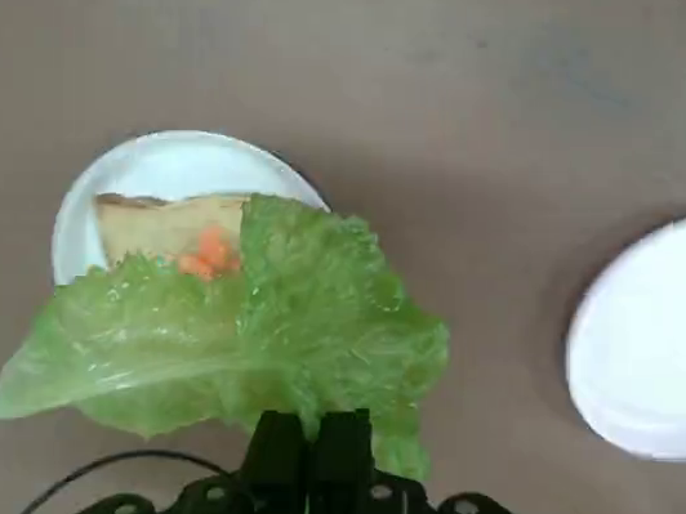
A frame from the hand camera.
how far is it pixel column 89, row 432 to pixel column 304, row 151
(in inches) Tell me briefly.
10.6 inches or so.
how far is it pixel column 592, row 370 to pixel column 330, row 93
(in inches) Tell me briefly.
10.0 inches or so.
how far is it pixel column 366, row 75 to pixel column 542, row 187
(in inches) Tell me briefly.
5.1 inches or so.
Tell me the distance from the viewpoint to pixel column 542, row 187. (in inches) Tell me briefly.
Looks like 12.4 inches.
Along the optical axis, what's the offset from pixel column 330, row 93 to pixel column 89, row 432? (in inches) Answer in a sentence.
It's 2.9 inches deeper.
Give me the depth of pixel column 366, row 75. (in inches) Tell me briefly.
11.7 inches from the camera.
Report the depth value at pixel column 500, row 275. (in inches) Answer in a sentence.
Pixel column 500, row 275 sits about 13.1 inches away.
